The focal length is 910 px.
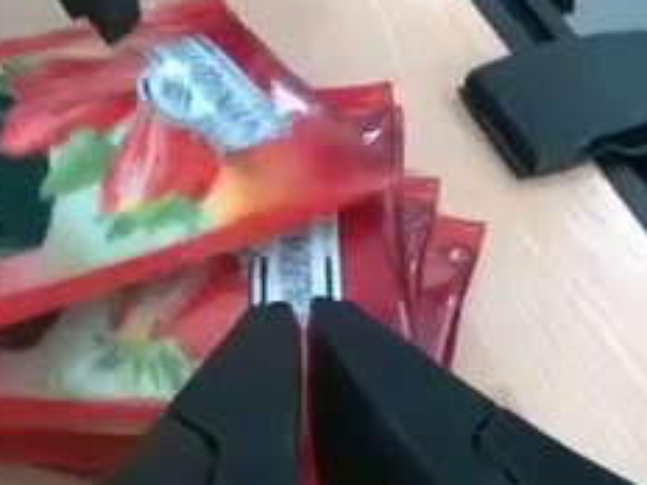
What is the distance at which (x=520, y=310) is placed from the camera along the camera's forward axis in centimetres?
16.3

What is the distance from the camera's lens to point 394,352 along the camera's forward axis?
0.091 metres

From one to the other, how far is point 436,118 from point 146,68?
0.066 metres

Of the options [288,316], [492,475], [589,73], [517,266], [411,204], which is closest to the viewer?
[492,475]

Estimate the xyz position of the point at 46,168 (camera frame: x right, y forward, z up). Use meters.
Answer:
(-0.040, 0.126, 0.011)

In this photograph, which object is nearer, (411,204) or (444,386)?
(444,386)

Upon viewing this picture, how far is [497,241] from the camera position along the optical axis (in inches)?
6.70

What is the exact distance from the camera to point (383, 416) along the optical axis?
0.077 meters

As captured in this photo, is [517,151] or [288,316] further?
[517,151]

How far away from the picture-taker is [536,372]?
0.513 feet

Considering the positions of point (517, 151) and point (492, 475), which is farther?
point (517, 151)

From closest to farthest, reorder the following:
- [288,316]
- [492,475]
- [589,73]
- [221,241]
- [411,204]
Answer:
1. [492,475]
2. [288,316]
3. [221,241]
4. [411,204]
5. [589,73]

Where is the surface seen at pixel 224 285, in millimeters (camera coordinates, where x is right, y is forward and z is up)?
(-14, 126, -6)

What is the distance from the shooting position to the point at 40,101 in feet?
0.446

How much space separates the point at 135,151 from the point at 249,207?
0.064 ft

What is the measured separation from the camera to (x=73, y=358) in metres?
0.120

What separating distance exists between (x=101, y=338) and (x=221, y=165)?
3.0 cm

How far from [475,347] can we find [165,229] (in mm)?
61

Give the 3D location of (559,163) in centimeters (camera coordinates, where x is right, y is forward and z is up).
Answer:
(4.5, 18.1, 1.6)

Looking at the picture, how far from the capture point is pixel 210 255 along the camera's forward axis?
0.122 m

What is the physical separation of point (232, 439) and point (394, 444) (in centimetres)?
1.3

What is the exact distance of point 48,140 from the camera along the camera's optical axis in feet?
0.427
